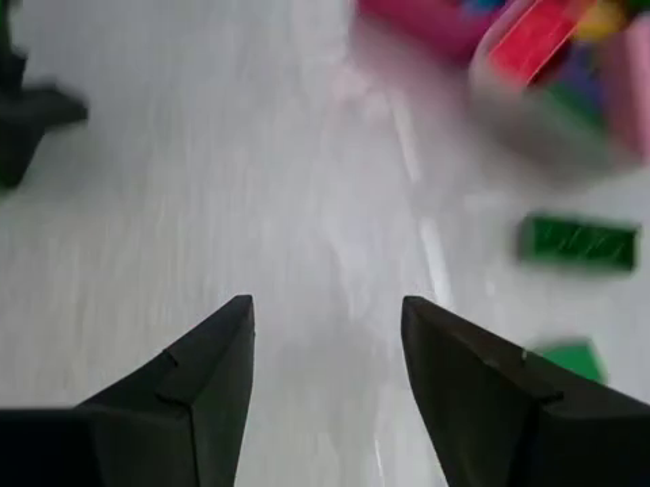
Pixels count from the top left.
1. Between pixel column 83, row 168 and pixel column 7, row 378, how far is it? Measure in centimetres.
17.9 centimetres
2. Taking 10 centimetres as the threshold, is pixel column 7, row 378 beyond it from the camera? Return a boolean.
True
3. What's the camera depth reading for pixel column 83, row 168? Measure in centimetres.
35.7 centimetres
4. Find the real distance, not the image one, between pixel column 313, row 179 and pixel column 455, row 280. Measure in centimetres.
12.9 centimetres
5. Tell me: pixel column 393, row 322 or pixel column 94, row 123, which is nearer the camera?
Pixel column 393, row 322
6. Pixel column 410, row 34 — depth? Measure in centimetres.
35.6 centimetres
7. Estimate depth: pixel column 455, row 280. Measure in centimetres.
32.2 centimetres
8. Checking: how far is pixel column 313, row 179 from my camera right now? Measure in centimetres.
34.5 centimetres
